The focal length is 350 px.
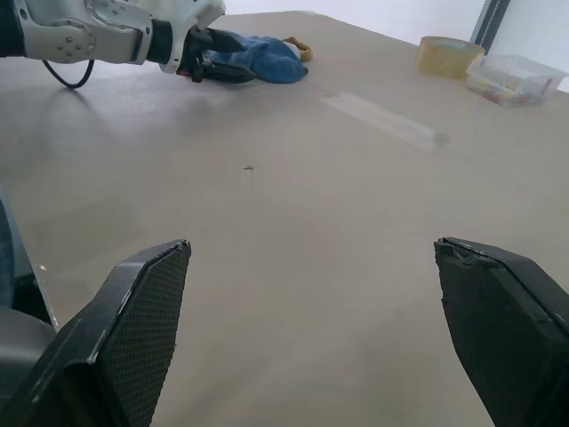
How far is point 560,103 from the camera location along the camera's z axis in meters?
0.561

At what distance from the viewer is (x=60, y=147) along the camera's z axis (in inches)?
12.91

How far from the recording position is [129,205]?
271 millimetres

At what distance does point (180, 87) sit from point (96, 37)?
4.82 inches

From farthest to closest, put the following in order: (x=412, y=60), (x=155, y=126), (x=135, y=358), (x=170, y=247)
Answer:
(x=412, y=60) → (x=155, y=126) → (x=170, y=247) → (x=135, y=358)

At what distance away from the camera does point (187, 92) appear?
452 mm

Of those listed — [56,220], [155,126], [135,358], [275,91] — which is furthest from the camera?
[275,91]

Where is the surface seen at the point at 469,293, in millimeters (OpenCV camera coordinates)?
(43, 18, 79)

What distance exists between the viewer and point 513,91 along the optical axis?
1.745 feet

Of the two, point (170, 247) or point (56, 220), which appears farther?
point (56, 220)

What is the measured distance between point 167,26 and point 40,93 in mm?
175

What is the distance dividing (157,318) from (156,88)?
44.2cm

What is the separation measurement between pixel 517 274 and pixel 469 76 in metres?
0.631

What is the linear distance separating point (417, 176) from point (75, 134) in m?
0.344

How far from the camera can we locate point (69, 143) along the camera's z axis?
333mm

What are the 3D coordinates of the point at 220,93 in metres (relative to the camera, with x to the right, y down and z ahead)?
(-0.079, -0.157, 0.459)

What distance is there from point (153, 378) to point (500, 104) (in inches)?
24.51

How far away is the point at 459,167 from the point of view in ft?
1.187

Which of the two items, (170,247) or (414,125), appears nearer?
(170,247)

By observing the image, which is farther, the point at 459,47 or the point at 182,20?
the point at 459,47

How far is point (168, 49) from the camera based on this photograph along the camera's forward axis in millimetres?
404

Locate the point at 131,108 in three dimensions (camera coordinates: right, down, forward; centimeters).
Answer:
(-17.4, -12.1, 40.3)

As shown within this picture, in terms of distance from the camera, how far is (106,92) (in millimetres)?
430
